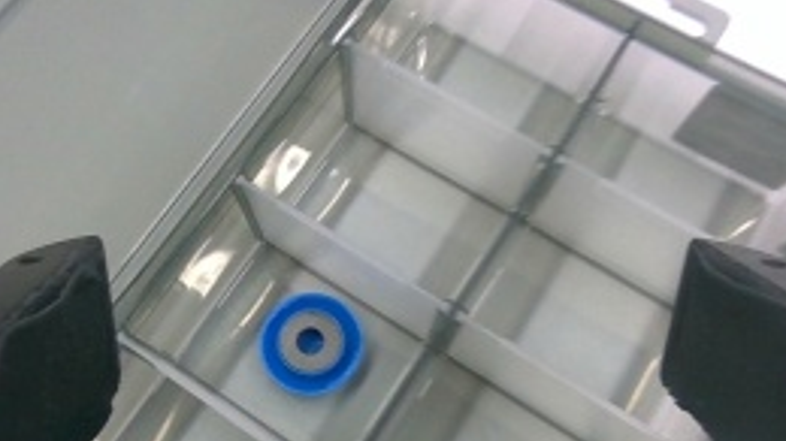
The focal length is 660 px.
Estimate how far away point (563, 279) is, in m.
0.197
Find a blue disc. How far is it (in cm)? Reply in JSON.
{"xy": [309, 336], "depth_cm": 19.3}
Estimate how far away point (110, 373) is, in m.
0.092
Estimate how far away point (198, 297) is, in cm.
20.0
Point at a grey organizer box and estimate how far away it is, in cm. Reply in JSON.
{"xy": [373, 122], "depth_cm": 20.5}
